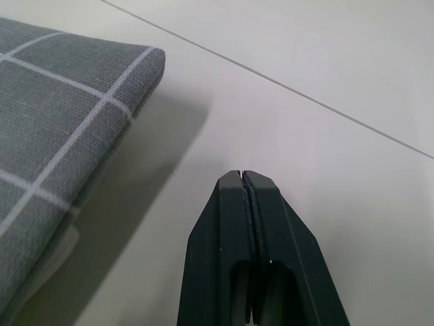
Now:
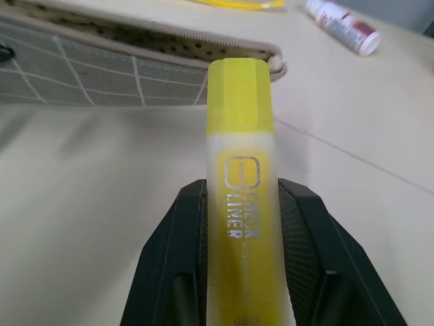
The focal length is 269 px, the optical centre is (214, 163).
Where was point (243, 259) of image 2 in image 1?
moved
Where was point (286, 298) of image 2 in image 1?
moved
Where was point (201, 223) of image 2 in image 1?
on the gripper
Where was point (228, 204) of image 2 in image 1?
moved
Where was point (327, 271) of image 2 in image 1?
on the gripper
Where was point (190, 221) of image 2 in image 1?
on the gripper
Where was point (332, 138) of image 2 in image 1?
out of view
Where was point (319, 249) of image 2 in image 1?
on the gripper
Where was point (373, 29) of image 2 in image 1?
out of view
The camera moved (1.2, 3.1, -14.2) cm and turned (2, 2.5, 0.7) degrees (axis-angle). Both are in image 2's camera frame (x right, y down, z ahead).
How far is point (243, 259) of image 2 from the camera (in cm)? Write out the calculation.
In image 1: it moved, so can't triangulate
Depth by eye ≈ 7.8 cm
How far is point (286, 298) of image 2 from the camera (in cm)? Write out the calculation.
In image 1: it moved, so can't triangulate
Depth by eye ≈ 7.7 cm
